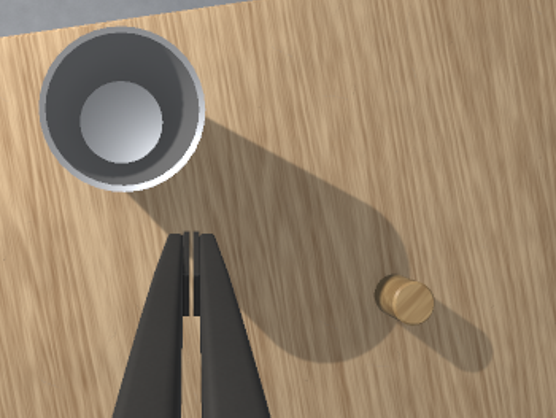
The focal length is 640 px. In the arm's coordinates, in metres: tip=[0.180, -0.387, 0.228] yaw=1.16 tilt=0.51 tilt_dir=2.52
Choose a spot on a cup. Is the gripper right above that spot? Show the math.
Cup: pixel (121, 108)
Where the gripper would land: (148, 206)
Error right in the image ≈ -0.016 m
Error up in the image ≈ 0.060 m
Image right, in the arm's axes = (cos(yaw), sin(yaw)) = (cos(1.16), sin(1.16)) = (0.399, 0.917)
Image up, in the arm's axes = (-sin(yaw), cos(yaw)) = (-0.917, 0.399)
Move = error right × image right + error up × image up = -0.016 × (0.399, 0.917) + 0.060 × (-0.917, 0.399) = (-0.061, 0.009) m
New position = tip + move = (0.180, -0.387) + (-0.061, 0.009) = (0.119, -0.378) m
Distance to move = √((-0.061)² + 0.009²) = 0.062 m
Lined up (within 0.02 m)? 0.062 ≥ 0.02, so no
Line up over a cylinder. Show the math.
Cylinder: pixel (404, 299)
Where the gripper would land: (148, 206)
Error right in the image ≈ 0.149 m
Error up in the image ≈ -0.055 m
Image right, in the arm's axes = (cos(yaw), sin(yaw)) = (cos(1.16), sin(1.16)) = (0.399, 0.917)
Image up, in the arm's axes = (-sin(yaw), cos(yaw)) = (-0.917, 0.399)
Move = error right × image right + error up × image up = 0.149 × (0.399, 0.917) + (-0.055) × (-0.917, 0.399) = (0.110, 0.115) m
New position = tip + move = (0.180, -0.387) + (0.110, 0.115) = (0.290, -0.272) m
Distance to move = √(0.110² + 0.115²) = 0.159 m
Lined up already (within 0.02 m)? 0.159 ≥ 0.02, so no
